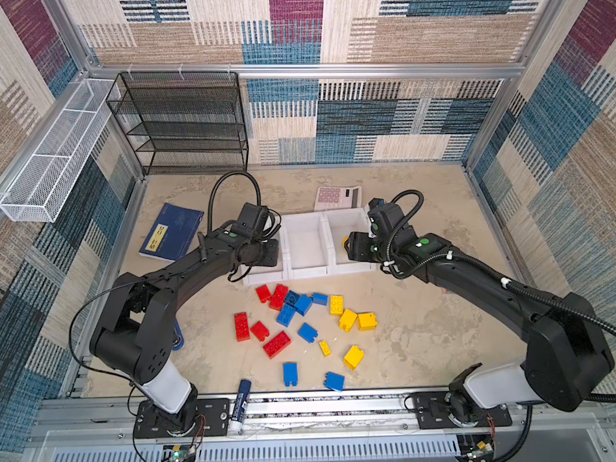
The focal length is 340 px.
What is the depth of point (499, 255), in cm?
99.9
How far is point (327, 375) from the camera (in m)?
0.796
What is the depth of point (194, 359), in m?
0.829
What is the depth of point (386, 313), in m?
0.890
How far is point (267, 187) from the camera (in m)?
1.177
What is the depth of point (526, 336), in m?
0.468
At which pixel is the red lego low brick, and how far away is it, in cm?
(281, 340), 83.5 cm
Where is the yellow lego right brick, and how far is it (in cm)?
(367, 321), 85.6 cm
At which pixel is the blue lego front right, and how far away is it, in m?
(333, 380), 0.794 m
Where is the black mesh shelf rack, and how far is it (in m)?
(179, 123), 1.120 m
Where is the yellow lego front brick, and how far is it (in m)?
(355, 355), 0.807 m
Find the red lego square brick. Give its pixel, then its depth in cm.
(264, 294), 91.4 cm
